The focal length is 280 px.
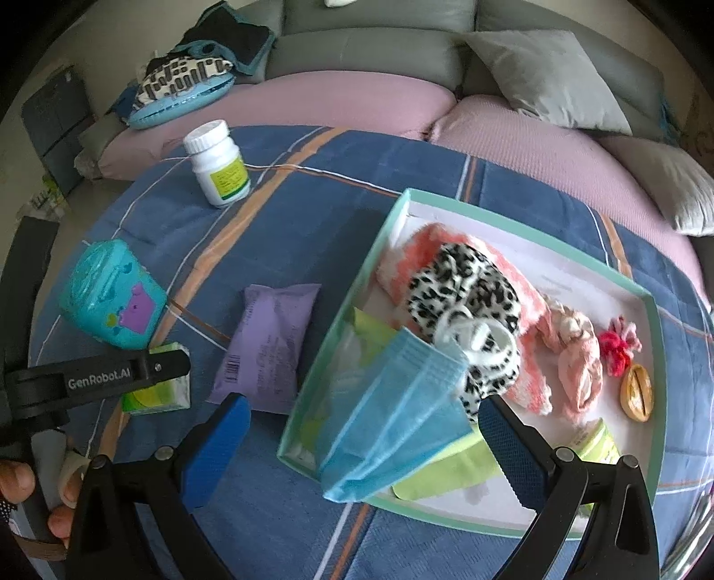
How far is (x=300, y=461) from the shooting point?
138mm

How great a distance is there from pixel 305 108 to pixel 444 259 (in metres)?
0.515

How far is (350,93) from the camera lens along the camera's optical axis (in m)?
0.469

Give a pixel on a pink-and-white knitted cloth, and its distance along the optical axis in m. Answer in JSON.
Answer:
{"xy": [530, 307], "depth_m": 0.155}

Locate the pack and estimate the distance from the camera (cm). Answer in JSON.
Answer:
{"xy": [154, 392], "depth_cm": 14.3}

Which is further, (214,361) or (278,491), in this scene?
(214,361)

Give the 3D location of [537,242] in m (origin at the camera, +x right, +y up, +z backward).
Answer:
(0.157, 0.064, -0.203)

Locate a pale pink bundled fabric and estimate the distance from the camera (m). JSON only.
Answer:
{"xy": [580, 370], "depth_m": 0.130}

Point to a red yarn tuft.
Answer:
(618, 345)

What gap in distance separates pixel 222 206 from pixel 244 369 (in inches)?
8.30

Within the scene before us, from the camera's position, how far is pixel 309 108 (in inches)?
16.89

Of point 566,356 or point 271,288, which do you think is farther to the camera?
point 271,288

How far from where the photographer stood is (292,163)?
0.297 metres

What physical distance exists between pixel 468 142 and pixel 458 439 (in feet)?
1.460

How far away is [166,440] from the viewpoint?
0.489 ft

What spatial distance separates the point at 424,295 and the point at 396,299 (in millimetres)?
54

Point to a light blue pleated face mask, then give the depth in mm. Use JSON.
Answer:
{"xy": [393, 428], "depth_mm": 101}

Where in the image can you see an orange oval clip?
(637,392)

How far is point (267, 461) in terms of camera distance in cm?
14.8

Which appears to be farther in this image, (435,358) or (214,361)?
(214,361)

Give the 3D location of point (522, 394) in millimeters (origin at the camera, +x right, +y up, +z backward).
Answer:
(100, -49, -145)

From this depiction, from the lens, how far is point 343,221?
244 mm

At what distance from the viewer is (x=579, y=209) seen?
262mm
